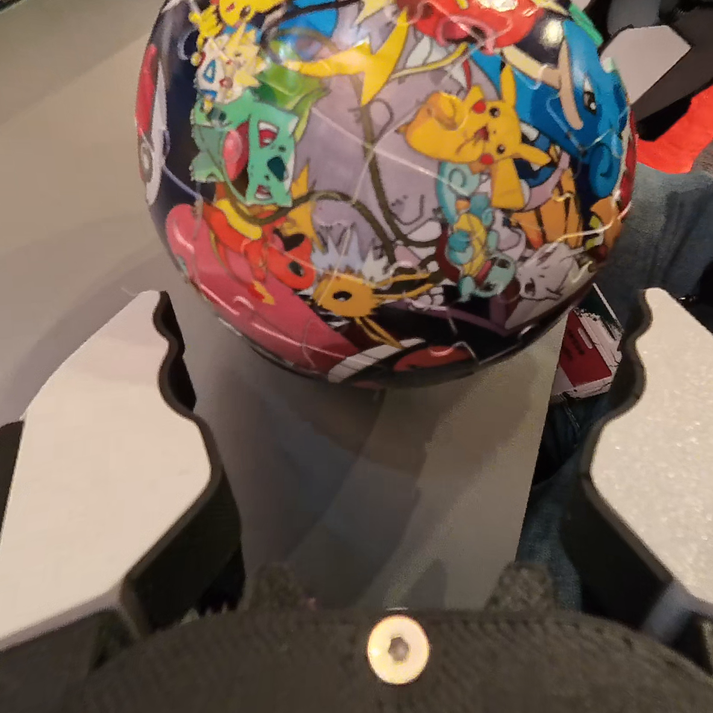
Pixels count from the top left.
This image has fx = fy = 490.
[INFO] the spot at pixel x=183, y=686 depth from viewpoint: 5.2 cm
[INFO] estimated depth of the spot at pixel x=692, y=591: 5.7 cm
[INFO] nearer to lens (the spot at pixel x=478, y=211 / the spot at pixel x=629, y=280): the spot at pixel x=478, y=211
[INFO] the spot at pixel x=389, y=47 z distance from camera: 7.7 cm
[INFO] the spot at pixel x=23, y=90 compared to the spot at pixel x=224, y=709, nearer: the spot at pixel x=224, y=709
